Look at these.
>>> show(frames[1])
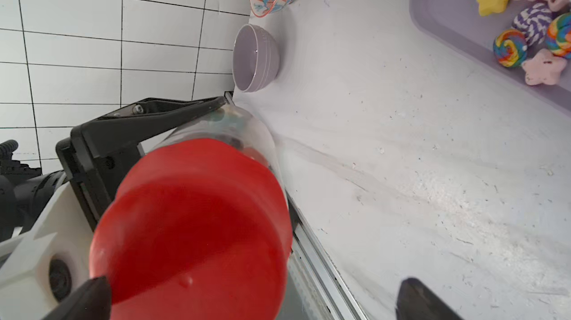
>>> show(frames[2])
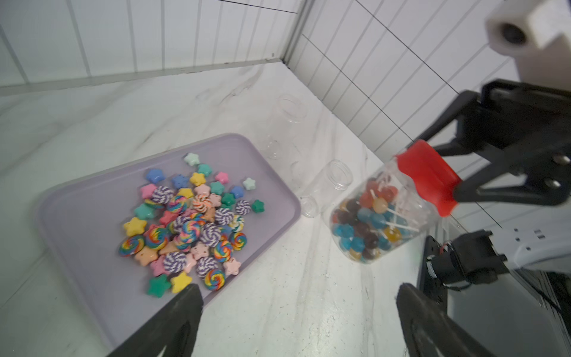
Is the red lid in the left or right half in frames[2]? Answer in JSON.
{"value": "right"}

